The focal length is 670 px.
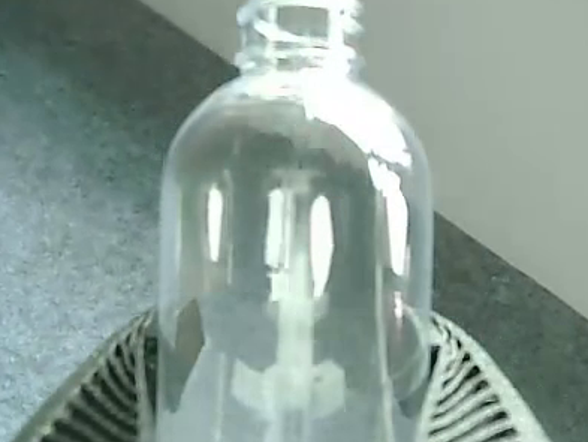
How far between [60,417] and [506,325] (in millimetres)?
420

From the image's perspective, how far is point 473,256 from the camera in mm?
503

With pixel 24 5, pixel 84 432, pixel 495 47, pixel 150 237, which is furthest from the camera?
pixel 24 5

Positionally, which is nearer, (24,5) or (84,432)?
(84,432)

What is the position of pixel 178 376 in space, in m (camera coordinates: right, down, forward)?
(-0.019, 0.026, 0.115)

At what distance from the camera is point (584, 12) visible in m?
0.37

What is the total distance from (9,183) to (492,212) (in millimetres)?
344

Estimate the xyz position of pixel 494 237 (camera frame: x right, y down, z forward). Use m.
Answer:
(0.151, 0.012, 0.504)

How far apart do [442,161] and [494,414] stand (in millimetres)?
417

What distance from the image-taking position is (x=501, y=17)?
0.41 metres

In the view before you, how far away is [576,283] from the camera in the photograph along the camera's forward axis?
18.89 inches

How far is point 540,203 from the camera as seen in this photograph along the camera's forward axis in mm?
462

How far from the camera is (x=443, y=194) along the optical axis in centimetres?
51.6

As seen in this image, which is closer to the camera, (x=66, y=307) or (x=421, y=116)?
(x=66, y=307)

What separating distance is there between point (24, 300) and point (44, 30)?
0.27 metres

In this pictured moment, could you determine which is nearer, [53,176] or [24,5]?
[53,176]

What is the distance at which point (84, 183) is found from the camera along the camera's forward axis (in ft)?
1.59

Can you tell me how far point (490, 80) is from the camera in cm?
43.5

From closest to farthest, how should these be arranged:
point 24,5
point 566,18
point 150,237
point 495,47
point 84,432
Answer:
1. point 84,432
2. point 566,18
3. point 495,47
4. point 150,237
5. point 24,5

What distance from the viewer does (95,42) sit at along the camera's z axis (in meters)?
0.58

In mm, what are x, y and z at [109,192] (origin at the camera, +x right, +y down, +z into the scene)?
(-131, -20, 484)

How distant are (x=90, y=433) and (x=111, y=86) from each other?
496 mm
